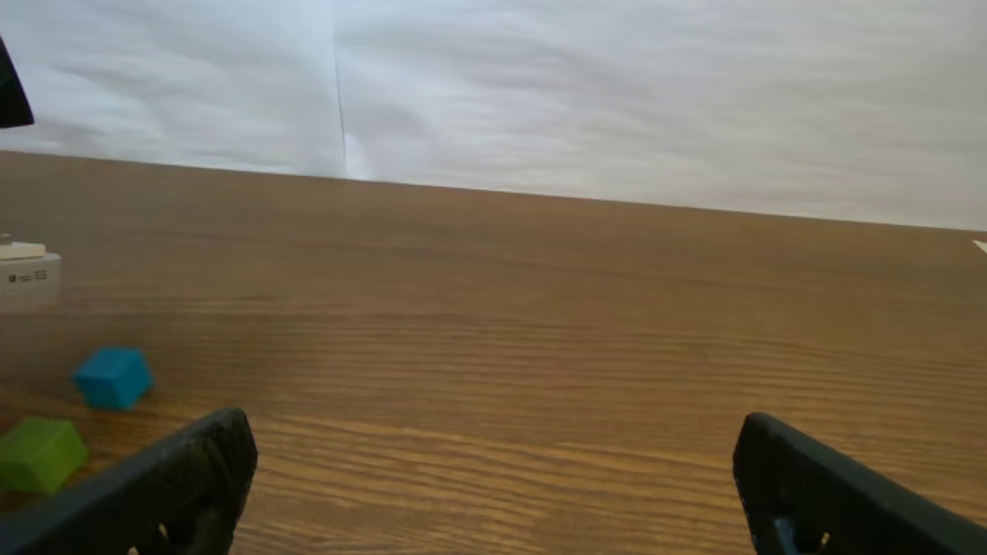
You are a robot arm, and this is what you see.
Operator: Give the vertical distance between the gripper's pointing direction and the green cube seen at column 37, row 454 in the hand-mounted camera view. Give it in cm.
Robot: Down 12.2 cm
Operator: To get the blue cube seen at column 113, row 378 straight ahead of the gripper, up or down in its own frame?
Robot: Down
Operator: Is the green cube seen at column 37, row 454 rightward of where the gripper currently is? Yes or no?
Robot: No
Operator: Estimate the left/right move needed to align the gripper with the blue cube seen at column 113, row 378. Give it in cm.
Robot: Left 23.3 cm
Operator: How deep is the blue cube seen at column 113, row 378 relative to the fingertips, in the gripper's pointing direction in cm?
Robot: 16.3 cm
